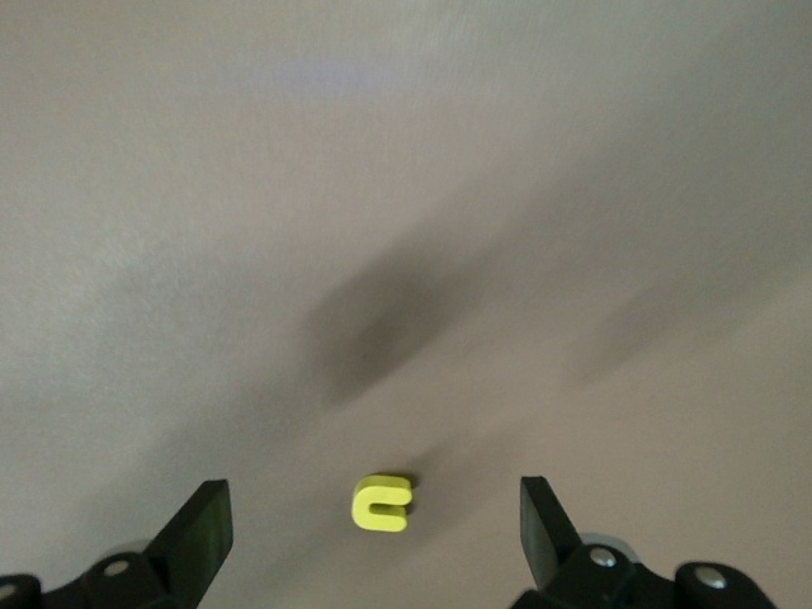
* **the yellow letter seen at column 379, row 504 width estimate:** 2.5 centimeters.
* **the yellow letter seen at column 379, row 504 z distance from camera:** 21.5 centimeters.
